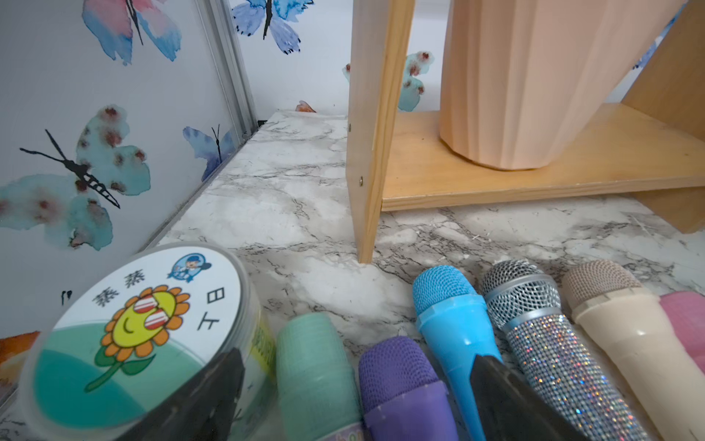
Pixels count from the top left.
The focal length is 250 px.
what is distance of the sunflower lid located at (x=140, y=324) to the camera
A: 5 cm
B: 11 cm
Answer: B
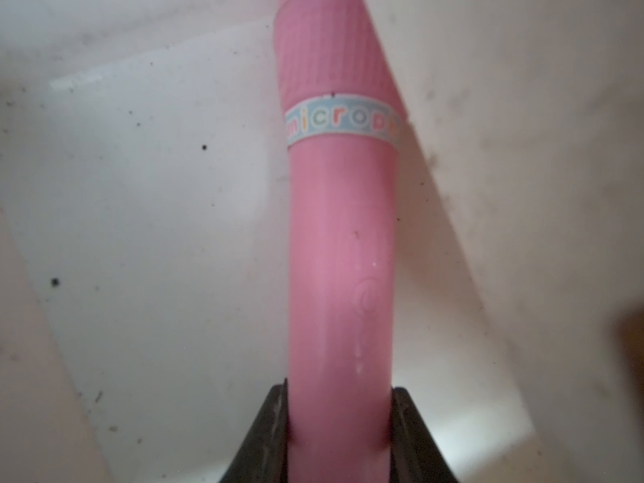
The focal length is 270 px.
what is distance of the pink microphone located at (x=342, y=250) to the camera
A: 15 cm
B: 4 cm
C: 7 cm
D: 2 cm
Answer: C
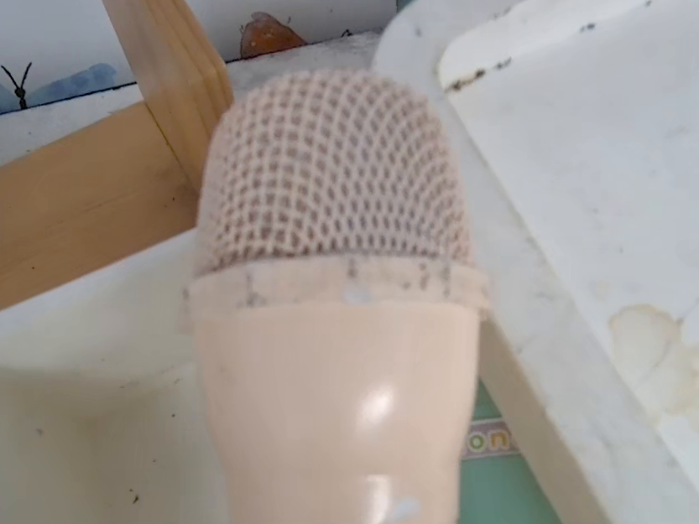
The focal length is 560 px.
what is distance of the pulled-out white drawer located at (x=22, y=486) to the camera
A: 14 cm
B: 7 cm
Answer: A
